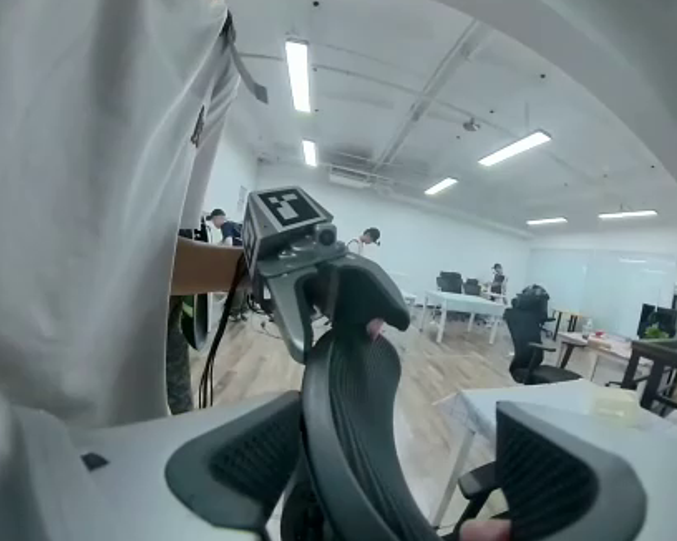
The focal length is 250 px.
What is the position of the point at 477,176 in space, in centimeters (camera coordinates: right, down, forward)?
(314.1, -226.3, 511.1)

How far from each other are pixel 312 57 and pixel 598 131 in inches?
156.64

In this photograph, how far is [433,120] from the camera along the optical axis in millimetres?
3538

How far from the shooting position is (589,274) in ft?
12.636

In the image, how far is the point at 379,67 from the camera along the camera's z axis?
2514mm

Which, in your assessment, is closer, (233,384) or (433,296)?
(233,384)

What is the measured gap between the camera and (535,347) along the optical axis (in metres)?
1.569

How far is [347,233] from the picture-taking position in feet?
19.024

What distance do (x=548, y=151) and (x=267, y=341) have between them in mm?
5250

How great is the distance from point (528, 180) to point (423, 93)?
360.4 cm

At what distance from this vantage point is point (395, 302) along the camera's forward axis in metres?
0.252

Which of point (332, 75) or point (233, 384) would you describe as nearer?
point (233, 384)

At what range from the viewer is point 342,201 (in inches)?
227.56

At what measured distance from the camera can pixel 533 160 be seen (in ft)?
11.857

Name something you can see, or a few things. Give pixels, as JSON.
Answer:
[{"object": "backrest", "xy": [364, 472]}]

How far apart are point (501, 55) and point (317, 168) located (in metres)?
4.488

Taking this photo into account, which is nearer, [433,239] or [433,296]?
[433,296]

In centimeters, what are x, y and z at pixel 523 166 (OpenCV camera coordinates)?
(358.0, -216.9, 397.3)
